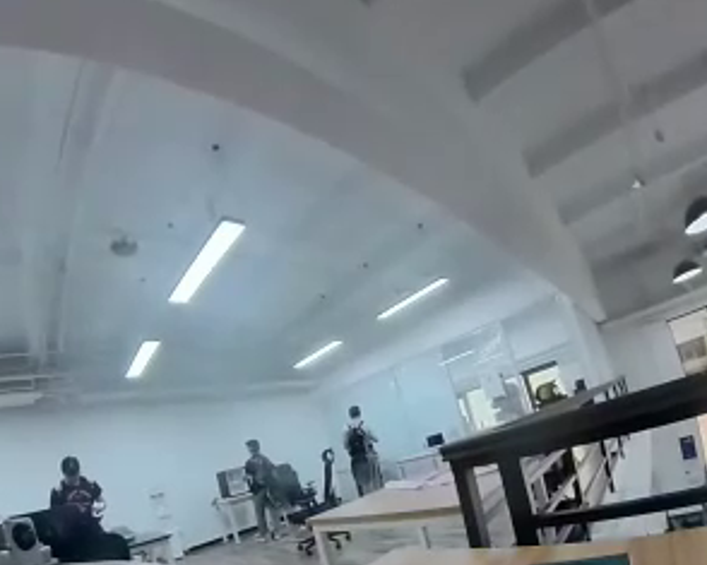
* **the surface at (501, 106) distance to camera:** 3727 mm
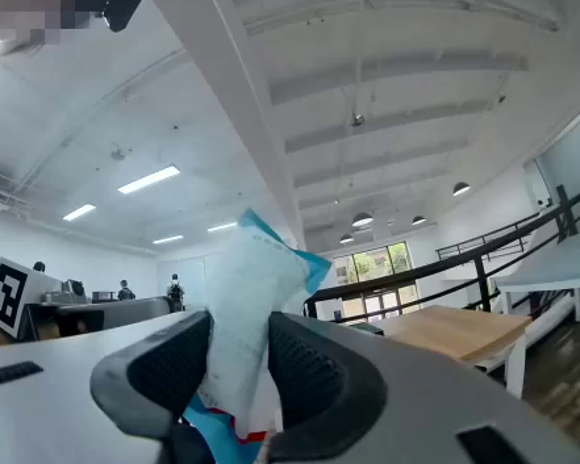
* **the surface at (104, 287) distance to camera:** 4494 mm
